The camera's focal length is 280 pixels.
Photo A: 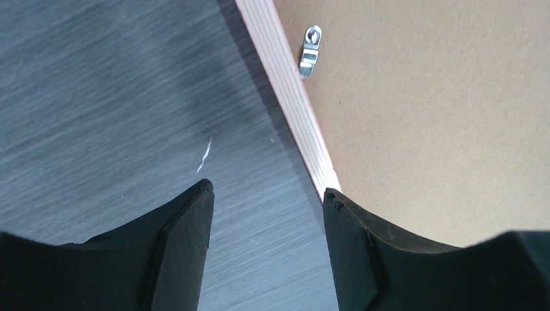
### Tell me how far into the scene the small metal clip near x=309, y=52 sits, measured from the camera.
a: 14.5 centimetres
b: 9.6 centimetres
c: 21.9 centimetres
a

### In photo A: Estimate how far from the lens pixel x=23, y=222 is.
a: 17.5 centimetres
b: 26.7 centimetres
a

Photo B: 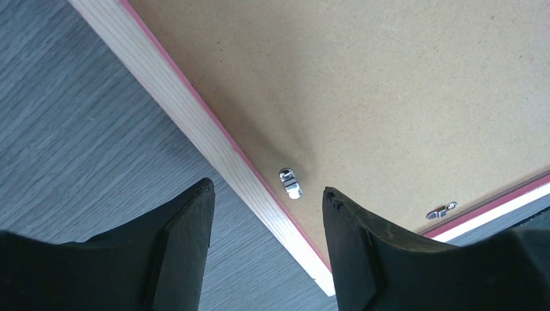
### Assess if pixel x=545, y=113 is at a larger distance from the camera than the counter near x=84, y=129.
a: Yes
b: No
a

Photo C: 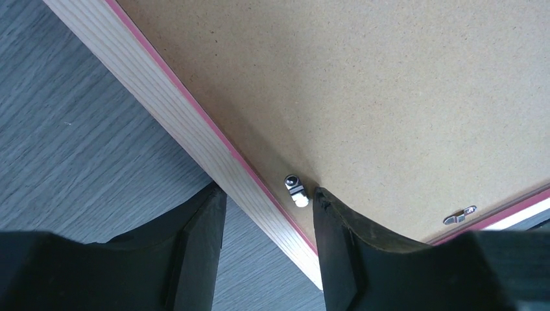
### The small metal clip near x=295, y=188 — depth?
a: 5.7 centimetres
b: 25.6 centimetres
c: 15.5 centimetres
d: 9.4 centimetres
c

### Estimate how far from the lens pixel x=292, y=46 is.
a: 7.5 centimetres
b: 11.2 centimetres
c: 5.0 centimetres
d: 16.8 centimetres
b

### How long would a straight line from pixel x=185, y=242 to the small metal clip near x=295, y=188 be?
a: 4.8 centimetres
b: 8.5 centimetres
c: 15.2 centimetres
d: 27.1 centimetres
b

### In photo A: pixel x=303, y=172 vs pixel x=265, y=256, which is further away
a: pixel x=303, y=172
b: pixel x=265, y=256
b

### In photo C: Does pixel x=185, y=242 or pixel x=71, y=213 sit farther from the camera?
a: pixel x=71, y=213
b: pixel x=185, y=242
a

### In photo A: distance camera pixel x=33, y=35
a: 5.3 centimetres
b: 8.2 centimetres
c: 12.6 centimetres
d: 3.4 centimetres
c

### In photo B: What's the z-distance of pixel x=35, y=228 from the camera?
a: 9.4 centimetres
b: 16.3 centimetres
b

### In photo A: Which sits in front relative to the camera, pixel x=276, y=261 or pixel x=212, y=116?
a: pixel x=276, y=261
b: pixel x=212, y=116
b

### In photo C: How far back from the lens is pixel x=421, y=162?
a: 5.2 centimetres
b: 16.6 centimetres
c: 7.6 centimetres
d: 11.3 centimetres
b

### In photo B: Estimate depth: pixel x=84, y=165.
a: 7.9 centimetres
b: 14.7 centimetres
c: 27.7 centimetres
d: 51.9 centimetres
b

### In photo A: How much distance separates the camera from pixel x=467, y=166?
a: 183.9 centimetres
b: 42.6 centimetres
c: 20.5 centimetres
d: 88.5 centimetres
c

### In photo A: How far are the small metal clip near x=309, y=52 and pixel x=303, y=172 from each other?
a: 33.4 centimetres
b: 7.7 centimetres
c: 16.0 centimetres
b

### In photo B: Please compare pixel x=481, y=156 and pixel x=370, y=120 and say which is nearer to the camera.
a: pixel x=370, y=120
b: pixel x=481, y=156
a

